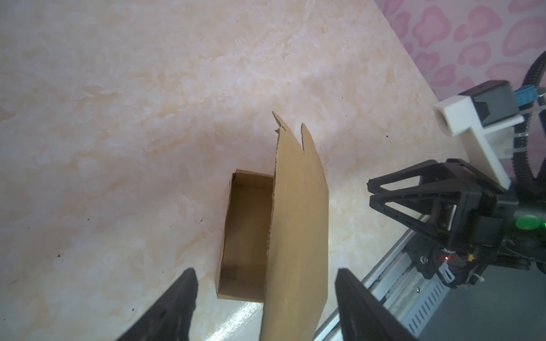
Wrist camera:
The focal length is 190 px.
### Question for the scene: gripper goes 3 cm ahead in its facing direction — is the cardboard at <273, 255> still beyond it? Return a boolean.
false

